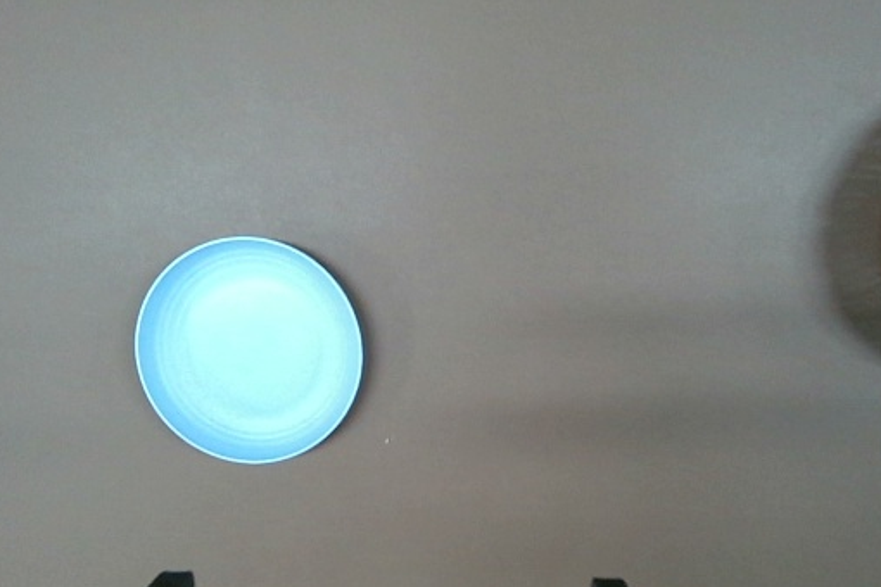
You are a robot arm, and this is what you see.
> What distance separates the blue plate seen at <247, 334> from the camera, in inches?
23.4 in
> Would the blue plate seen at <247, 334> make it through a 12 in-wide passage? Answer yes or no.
Yes
